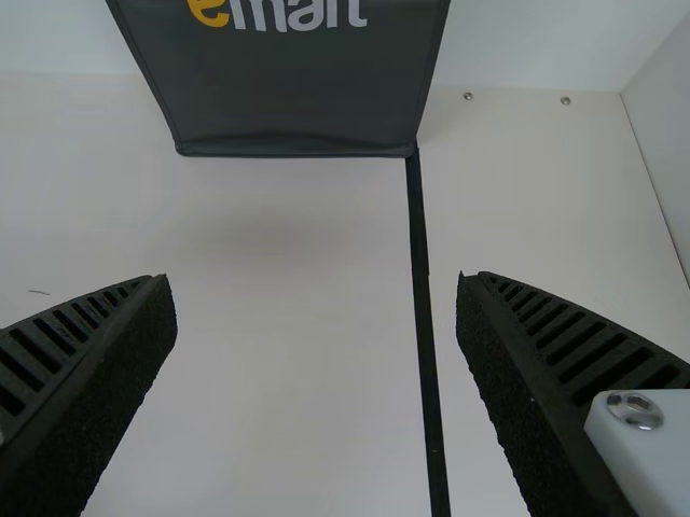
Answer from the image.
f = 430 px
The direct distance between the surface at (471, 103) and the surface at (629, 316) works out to 334 millimeters.
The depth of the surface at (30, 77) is 568 millimeters.
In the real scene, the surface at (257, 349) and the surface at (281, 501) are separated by 140 millimeters, point to point.
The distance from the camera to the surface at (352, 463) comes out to 389 millimeters.
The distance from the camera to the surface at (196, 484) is 375 millimeters.
